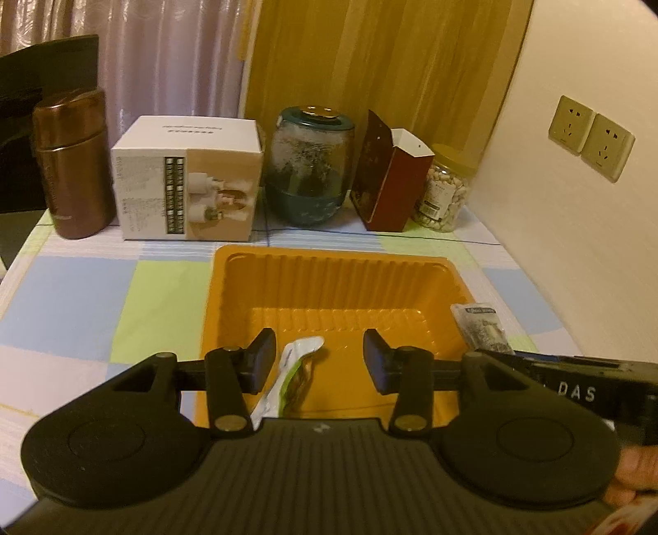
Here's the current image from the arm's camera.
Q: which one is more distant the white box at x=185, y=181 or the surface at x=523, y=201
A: the surface at x=523, y=201
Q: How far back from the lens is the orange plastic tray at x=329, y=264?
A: 31.7 centimeters
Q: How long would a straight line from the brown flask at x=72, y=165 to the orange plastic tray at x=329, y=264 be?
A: 34.0 centimeters
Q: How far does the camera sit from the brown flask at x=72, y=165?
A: 27.2 centimeters
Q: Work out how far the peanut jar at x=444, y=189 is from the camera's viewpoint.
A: 47.5 centimeters
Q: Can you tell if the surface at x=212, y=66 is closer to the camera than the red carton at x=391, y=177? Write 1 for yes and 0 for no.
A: 0
